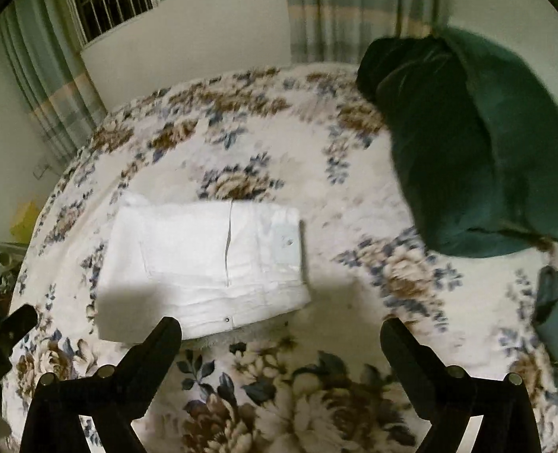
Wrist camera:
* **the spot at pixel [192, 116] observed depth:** 75 cm.
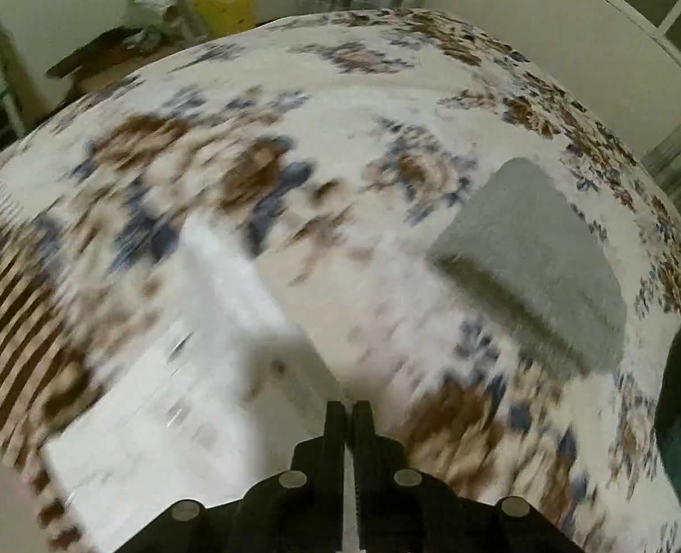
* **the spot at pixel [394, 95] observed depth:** 70 cm.
